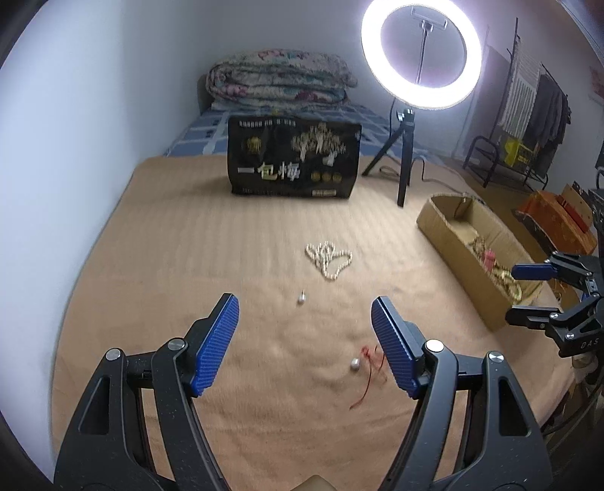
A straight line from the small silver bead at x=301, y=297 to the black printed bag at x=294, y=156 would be 0.245 meters long.
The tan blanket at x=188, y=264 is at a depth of 0.289 meters.
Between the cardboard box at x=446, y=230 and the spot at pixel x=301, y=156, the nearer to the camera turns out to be the cardboard box at x=446, y=230.
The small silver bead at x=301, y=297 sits 0.274 meters from the camera.
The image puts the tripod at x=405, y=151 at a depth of 0.424 meters.
